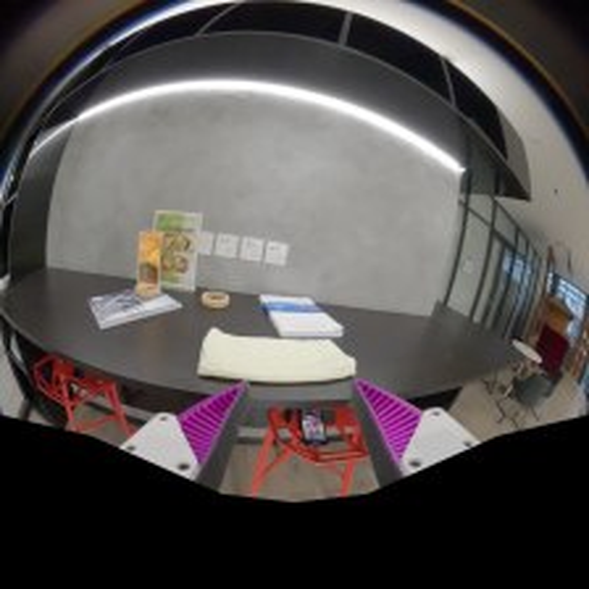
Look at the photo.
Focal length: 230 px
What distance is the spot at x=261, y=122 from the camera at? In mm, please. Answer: 748 millimeters.
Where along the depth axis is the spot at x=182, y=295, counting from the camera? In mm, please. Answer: 802 millimeters.
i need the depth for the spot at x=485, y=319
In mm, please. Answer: 3927 millimeters.
